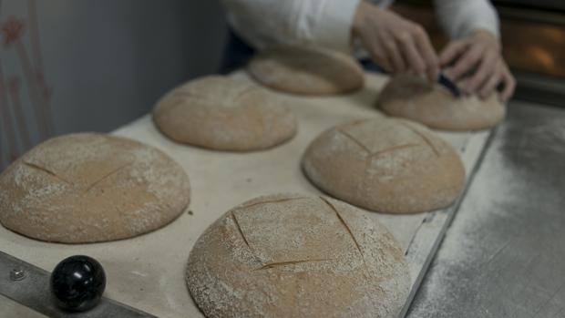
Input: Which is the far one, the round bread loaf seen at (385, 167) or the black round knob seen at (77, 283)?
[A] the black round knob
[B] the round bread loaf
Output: B
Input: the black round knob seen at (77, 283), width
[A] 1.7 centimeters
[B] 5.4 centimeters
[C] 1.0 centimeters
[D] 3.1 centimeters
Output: B
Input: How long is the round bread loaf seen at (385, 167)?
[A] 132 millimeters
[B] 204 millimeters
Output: B
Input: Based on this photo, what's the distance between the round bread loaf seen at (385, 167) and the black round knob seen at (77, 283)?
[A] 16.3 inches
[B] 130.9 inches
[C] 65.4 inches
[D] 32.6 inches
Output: A
